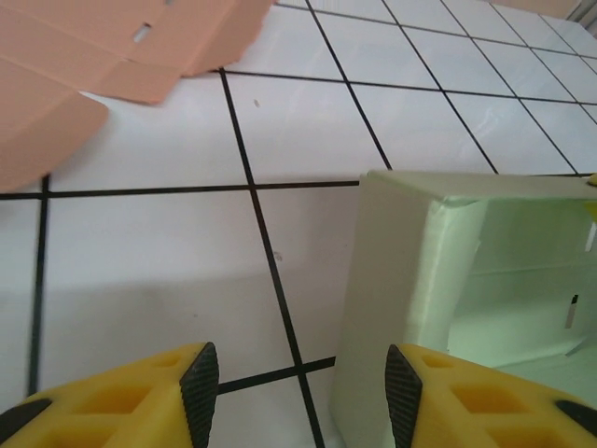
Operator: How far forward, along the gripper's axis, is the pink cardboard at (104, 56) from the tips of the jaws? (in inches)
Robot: 7.1
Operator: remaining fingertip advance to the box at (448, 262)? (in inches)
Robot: 0.6
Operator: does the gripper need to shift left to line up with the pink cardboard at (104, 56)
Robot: Yes.
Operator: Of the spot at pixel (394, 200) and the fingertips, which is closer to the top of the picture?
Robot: The spot at pixel (394, 200).
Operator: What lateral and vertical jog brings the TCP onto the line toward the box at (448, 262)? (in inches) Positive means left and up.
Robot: -1.5, 0.8
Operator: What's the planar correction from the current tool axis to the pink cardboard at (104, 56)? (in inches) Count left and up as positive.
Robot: 4.8, 2.6
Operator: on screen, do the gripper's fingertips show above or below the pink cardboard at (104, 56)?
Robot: Below.
